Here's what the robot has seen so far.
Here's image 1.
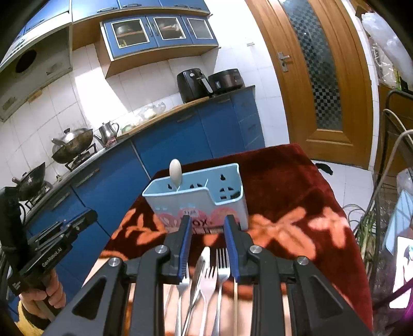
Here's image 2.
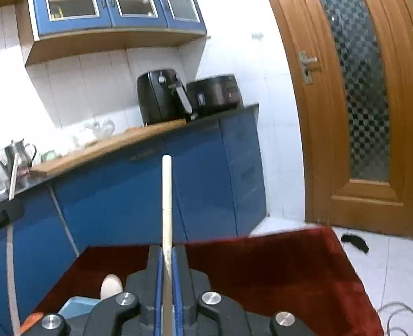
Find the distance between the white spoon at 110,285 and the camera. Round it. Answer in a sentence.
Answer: The estimated depth of the white spoon at 110,285 from the camera is 21 cm.
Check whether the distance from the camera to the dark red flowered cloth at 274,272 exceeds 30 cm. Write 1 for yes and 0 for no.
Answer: 1
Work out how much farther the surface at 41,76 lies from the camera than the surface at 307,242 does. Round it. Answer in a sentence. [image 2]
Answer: The distance from the camera to the surface at 41,76 exceeds that to the surface at 307,242 by 54 cm.
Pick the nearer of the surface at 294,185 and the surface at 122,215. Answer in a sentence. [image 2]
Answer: Checking the surface at 294,185 against the surface at 122,215, the one with less depth is the surface at 122,215.
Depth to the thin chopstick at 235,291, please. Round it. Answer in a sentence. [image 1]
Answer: Looking through the camera, the thin chopstick at 235,291 is about 18 cm away.
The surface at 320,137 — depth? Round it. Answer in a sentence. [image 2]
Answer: The camera sees the surface at 320,137 at a depth of 126 cm.
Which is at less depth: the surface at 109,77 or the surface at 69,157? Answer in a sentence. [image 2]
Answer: The surface at 109,77 and the surface at 69,157 differ in depth, and the closer of them is the surface at 69,157.
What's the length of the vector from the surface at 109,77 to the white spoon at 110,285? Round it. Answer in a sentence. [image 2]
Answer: The 3D distance between the surface at 109,77 and the white spoon at 110,285 comes to 130 cm.
